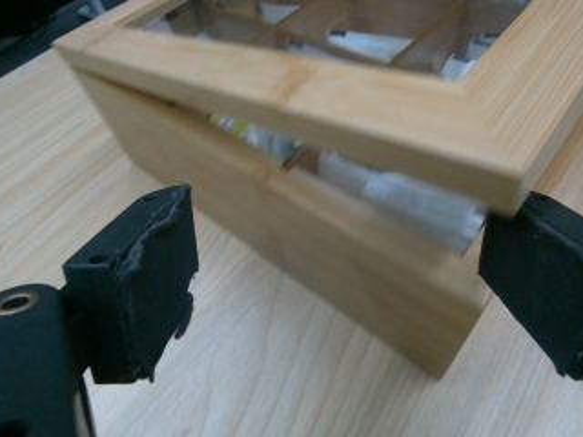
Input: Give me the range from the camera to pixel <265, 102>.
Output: 113 millimeters
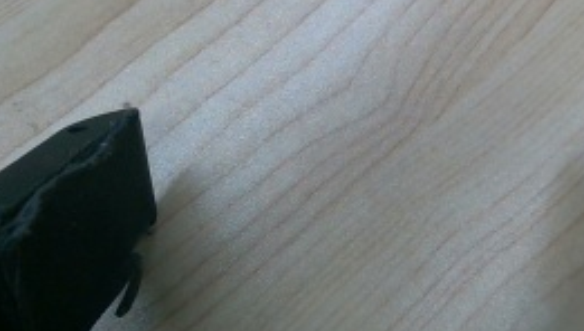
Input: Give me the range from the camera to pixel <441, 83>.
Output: 102 millimeters
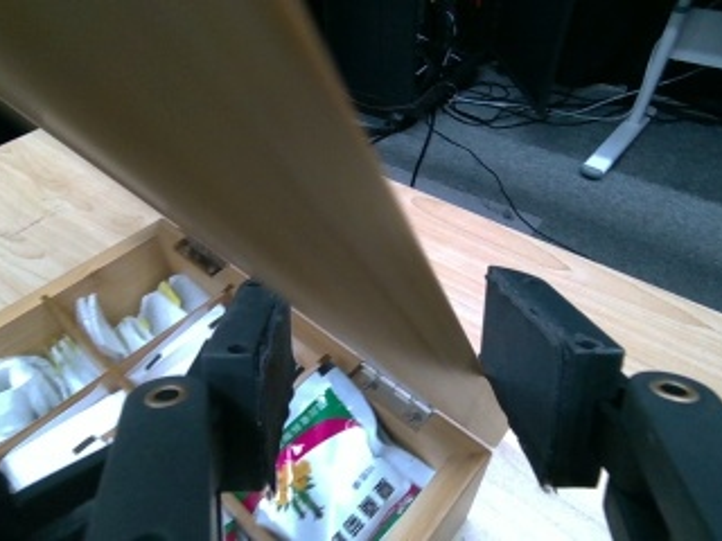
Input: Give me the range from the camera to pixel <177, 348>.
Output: 236 millimeters
